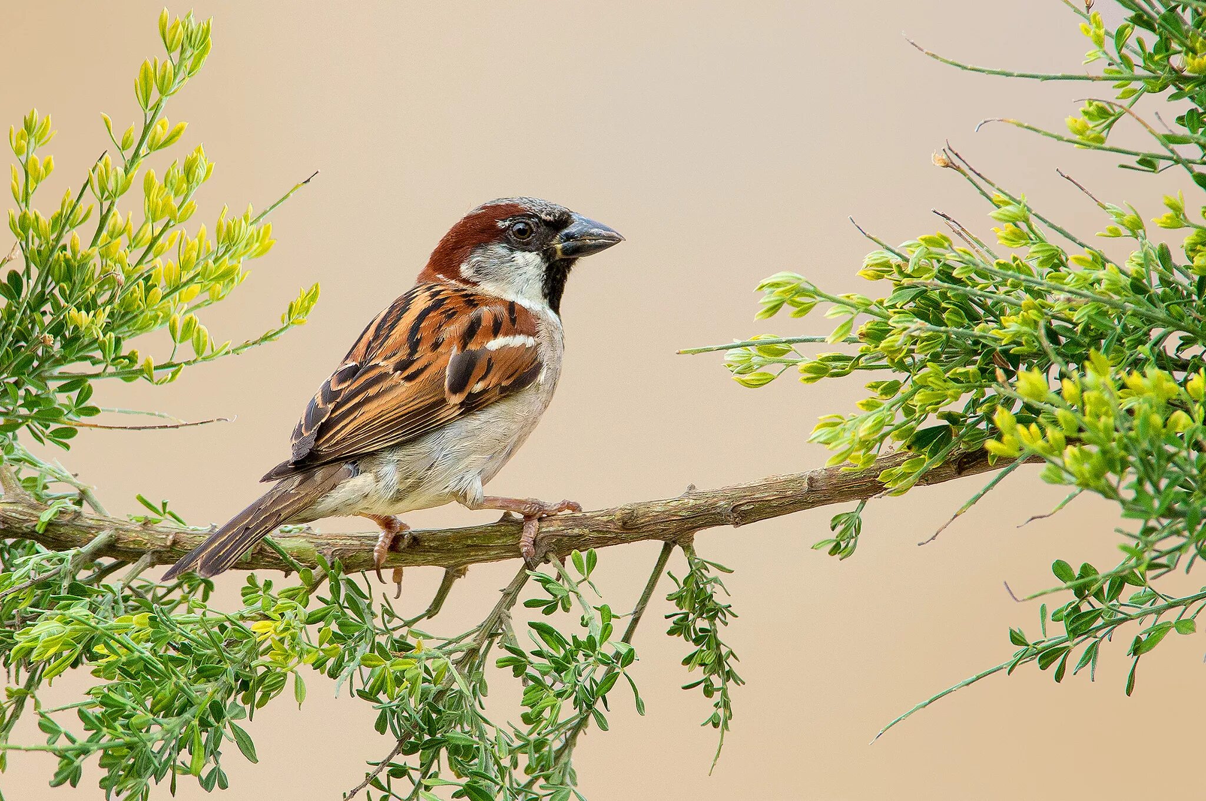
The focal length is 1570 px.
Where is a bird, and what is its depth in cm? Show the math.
Position in the image: (434, 390)
Edges: (170, 578), (590, 220)
Span in the image = sqrt((590 - 170)^2 + (578 - 220)^2) = 552 px
Physical span ≈ 13.7 cm
Depth = focal length * physical span / span in the image = 1570 * 13.7 / 552 = 39.0 cm
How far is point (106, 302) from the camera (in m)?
0.302
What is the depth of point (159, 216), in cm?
29.8
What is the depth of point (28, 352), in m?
0.298
